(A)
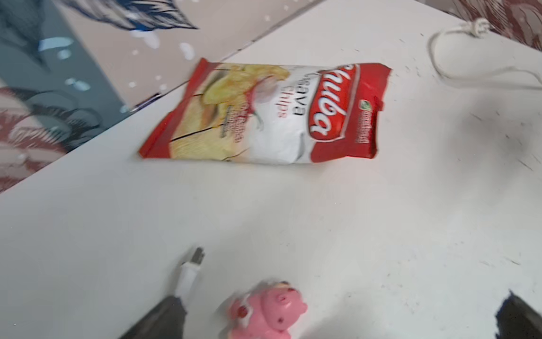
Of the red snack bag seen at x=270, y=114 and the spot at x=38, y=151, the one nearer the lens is the red snack bag seen at x=270, y=114.
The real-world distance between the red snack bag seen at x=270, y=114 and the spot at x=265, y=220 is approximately 111 mm.
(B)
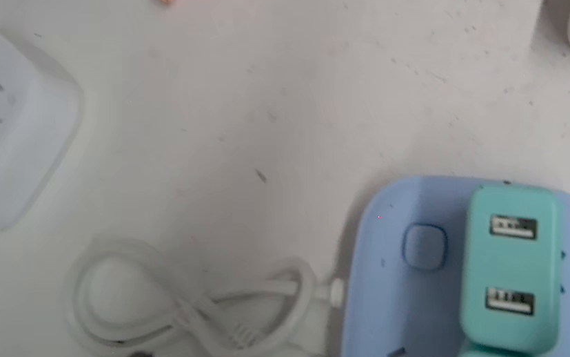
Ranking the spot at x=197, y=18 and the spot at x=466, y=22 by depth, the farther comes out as the spot at x=197, y=18.
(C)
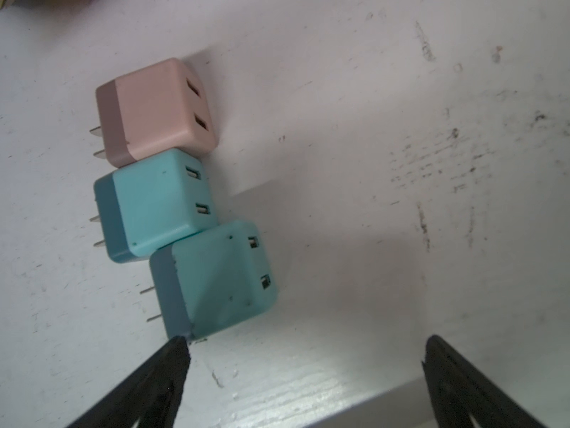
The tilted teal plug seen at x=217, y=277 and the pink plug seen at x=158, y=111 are 77 mm apart.
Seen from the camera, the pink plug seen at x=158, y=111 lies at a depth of 117 mm.
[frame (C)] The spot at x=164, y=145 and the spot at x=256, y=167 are 44 mm apart.
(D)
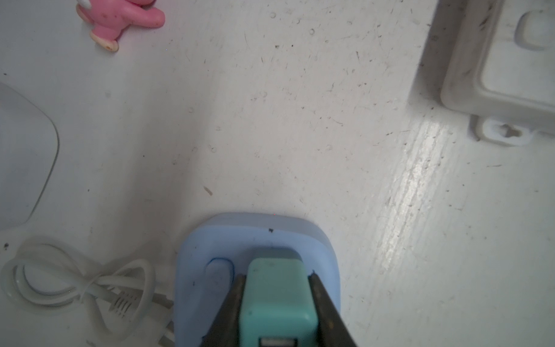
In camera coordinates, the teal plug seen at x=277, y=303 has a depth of 68 mm.
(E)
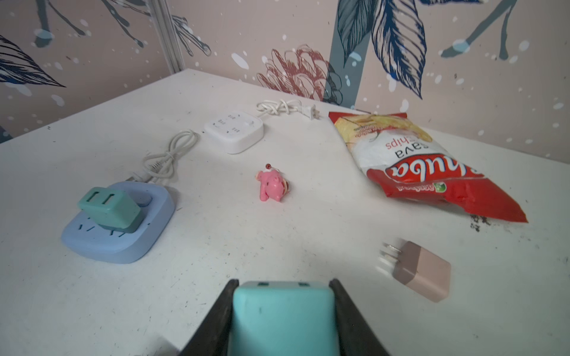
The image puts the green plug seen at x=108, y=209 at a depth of 201 mm.
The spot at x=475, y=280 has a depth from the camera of 229 mm.
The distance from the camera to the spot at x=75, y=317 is 202 mm.
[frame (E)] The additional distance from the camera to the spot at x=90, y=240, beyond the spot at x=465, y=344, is 35 mm.
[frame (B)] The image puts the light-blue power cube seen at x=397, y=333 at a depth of 178 mm.
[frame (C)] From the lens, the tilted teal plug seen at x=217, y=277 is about 105 mm away.
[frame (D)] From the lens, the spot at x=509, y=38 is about 93 mm away.
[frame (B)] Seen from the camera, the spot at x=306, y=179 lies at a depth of 236 mm.
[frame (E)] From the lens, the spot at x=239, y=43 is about 588 mm away.
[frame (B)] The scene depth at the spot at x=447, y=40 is 211 mm.
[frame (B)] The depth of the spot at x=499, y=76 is 197 mm.
